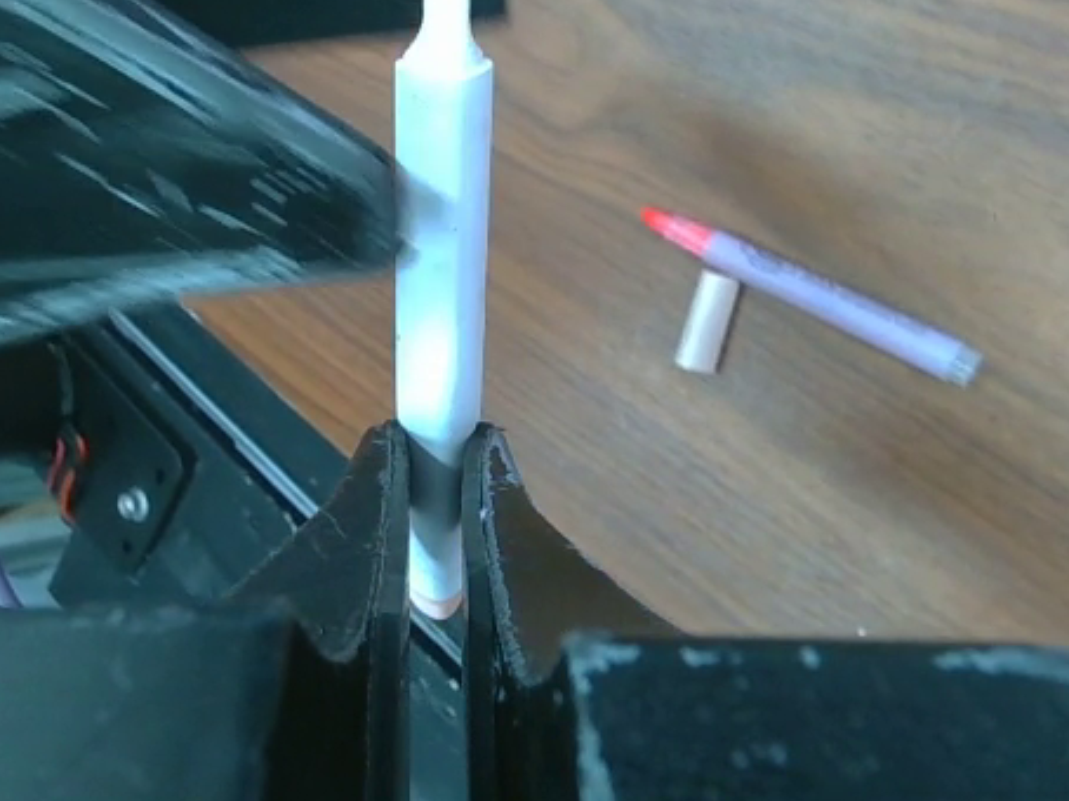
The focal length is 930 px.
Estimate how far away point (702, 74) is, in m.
0.291
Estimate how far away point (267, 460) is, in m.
0.390
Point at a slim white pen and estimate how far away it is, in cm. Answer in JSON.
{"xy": [441, 71], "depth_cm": 11.1}
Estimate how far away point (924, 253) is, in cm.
25.7
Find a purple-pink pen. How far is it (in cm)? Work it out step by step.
Position in the image: (865, 319)
Opposite edges: (643, 211), (976, 372)
Size in pixels = √((976 − 643)² + (372 − 211)²) = 370 px
Real size ≈ 10.5 cm
Depth = focal length × real size ÷ size in pixels = 930 × 10.5 ÷ 370 = 26.4 cm
